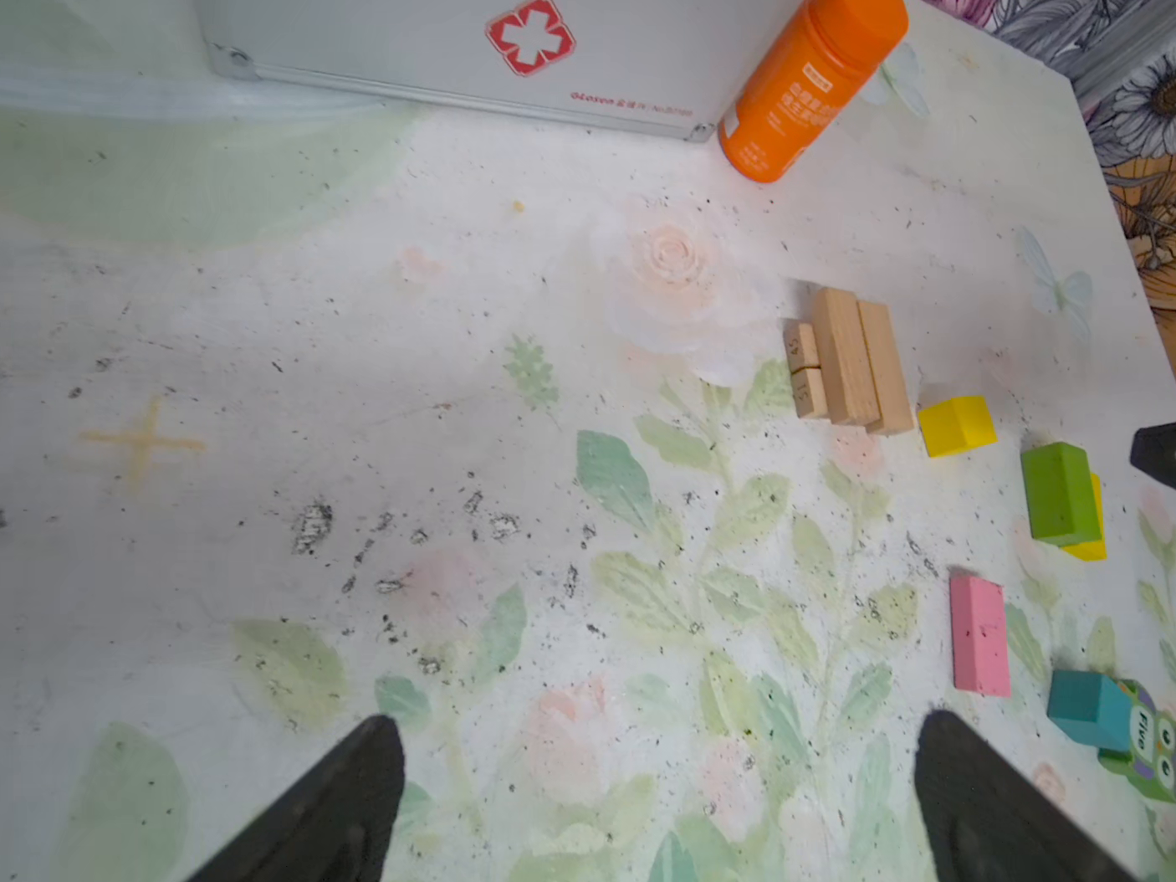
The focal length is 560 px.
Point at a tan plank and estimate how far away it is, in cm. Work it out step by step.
Pixel: (836, 319)
Edge pixels: (829, 288), (857, 425)
Apparent size = sqrt((857 - 829)^2 + (425 - 288)^2) = 140 px
Actual size: about 7.8 cm
Depth = focal length * actual size / apparent size = 560 * 7.8 / 140 = 31.2 cm
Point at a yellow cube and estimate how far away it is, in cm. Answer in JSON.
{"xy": [953, 423], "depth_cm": 35.5}
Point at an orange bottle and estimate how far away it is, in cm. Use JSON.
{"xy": [847, 26], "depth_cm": 28.0}
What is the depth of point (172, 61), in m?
0.234
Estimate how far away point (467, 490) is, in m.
0.238
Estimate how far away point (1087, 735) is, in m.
0.345
